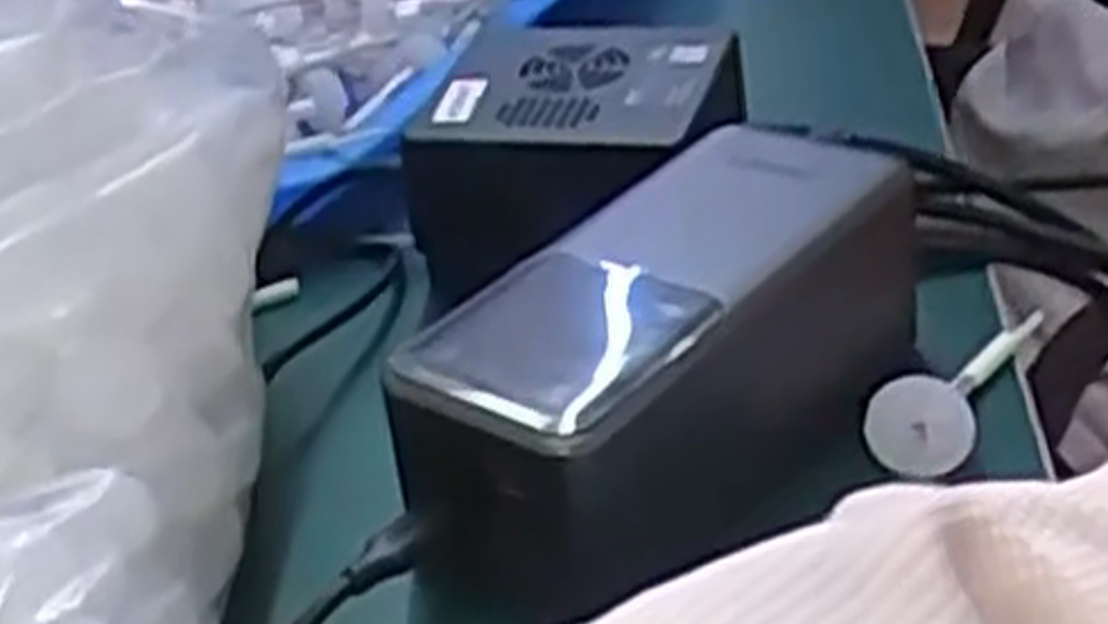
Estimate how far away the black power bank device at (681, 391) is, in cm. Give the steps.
Endpoints: (415, 511), (912, 174)
True span ~ 13.0 cm
Span in the image = sqrt((912 - 415)**2 + (511 - 174)**2) = 600 px
Focal length ~ 1640 px
Depth = focal length * true span / span in the image = 1640 * 13.0 / 600 = 35.5 cm
